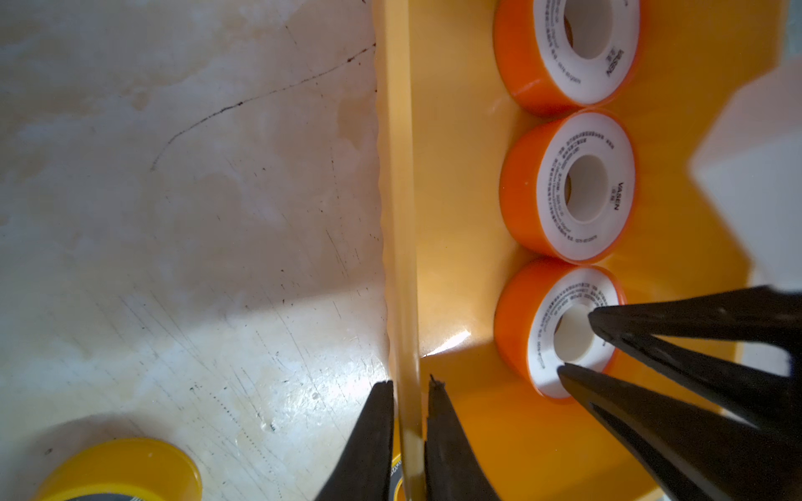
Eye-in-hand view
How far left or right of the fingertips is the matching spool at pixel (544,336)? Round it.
right: 0.07 metres
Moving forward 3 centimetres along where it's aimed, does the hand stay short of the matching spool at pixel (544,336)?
yes
